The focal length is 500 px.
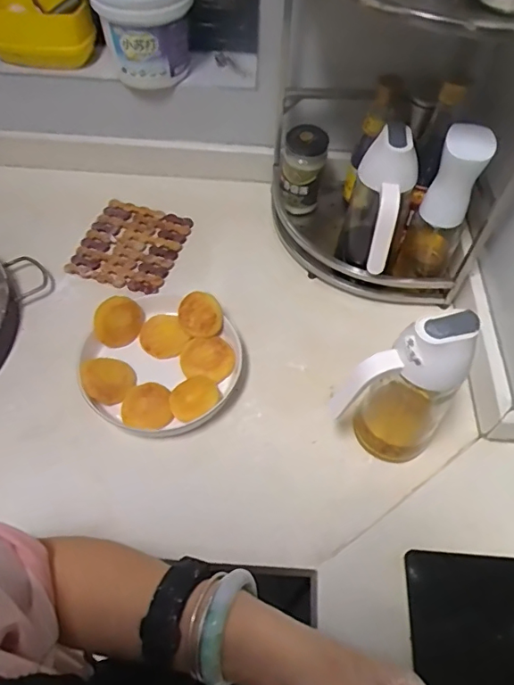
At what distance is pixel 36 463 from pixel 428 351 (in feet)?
1.36

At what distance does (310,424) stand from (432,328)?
214mm

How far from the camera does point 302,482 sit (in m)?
0.55

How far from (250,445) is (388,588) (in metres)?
0.20

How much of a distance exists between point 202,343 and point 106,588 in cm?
32.7

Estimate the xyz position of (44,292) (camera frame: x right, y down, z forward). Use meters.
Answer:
(-0.282, -0.067, 0.666)

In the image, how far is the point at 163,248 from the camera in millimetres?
727

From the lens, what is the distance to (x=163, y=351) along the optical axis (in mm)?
619

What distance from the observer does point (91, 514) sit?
499 mm

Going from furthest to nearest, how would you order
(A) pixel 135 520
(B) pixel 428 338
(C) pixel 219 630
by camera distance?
(A) pixel 135 520 → (B) pixel 428 338 → (C) pixel 219 630

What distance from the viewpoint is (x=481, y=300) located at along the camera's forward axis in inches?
24.93

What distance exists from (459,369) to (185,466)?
0.971 ft

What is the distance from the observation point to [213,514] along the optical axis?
51.4cm

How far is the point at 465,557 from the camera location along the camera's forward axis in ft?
1.65

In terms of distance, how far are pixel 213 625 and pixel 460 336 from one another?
28.5 centimetres

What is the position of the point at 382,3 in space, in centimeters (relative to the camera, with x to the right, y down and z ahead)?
(12.0, -32.6, 48.2)

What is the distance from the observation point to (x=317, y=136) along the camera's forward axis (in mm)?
674

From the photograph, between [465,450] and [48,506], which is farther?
[465,450]

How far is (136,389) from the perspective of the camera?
58.1 centimetres

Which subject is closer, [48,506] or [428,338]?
[428,338]

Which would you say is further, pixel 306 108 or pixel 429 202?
pixel 306 108

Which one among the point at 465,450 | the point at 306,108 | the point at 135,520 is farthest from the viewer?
the point at 306,108

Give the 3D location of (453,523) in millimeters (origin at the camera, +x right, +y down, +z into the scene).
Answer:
(206, 189, 526)
